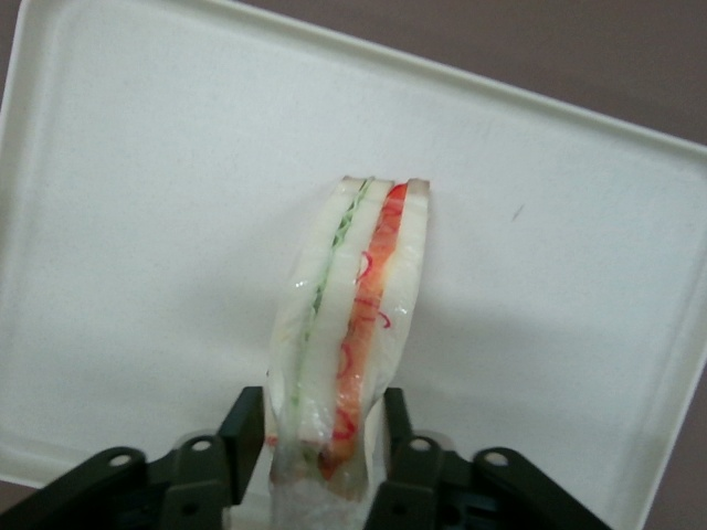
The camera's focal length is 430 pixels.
Measured from the camera, point (529, 324) sits behind point (363, 353) by 9.0cm.
Looking through the camera, point (667, 512) is about 24.6cm away.
In this image, the depth of point (220, 210) is roughly 22.4cm.
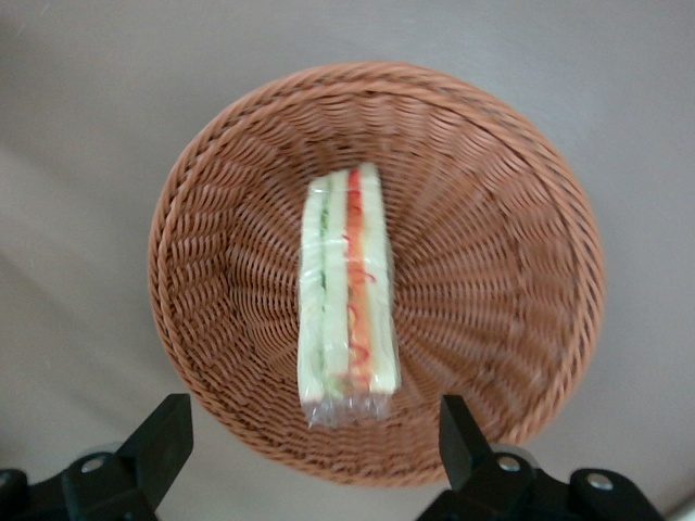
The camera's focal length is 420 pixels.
Measured from the camera, point (150, 165) sits behind point (576, 117) by 5.6cm.
Looking through the camera, point (333, 232) is about 24.7cm away.
In this image, the depth of point (393, 422) is roughly 33.7cm.
